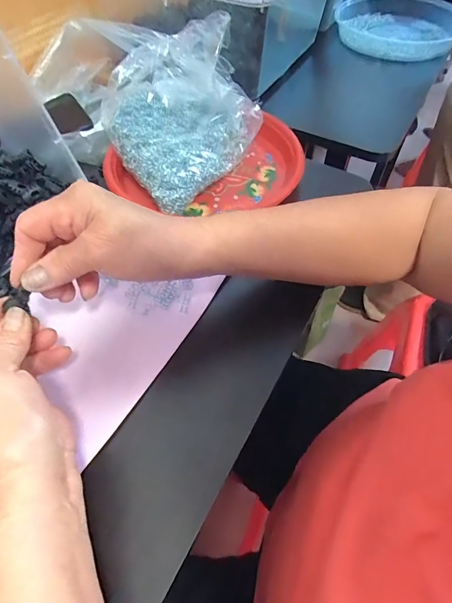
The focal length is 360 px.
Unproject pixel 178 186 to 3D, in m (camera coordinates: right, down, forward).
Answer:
(-0.054, -0.129, 0.400)

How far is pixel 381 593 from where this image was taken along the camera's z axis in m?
0.19

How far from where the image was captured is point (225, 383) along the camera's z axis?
374 millimetres

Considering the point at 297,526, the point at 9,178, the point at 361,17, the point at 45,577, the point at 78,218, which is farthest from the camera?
the point at 361,17

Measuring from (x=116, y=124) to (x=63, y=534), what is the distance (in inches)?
16.61

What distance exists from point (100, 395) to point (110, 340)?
0.05 meters

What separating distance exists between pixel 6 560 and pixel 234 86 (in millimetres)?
468

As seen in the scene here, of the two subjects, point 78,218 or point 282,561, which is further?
point 282,561

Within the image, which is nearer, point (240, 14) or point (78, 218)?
point (78, 218)

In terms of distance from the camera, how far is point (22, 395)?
8.26 inches

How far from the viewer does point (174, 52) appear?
40.5cm

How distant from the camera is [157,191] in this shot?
1.324 feet

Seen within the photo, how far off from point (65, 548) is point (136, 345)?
16.4 centimetres

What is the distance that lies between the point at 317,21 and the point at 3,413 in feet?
2.66

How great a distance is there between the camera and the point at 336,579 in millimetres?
226

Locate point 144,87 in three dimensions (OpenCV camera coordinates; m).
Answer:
(-0.105, -0.275, 0.450)

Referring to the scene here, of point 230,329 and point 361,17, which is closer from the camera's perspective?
point 230,329

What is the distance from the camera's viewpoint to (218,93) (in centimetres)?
43.4

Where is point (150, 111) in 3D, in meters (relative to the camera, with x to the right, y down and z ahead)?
(-0.096, -0.240, 0.445)

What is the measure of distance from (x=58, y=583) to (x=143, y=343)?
0.18 m

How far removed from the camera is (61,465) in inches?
8.29

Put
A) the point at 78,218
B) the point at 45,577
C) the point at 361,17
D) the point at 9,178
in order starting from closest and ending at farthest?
the point at 45,577 → the point at 78,218 → the point at 9,178 → the point at 361,17

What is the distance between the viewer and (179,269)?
256 mm
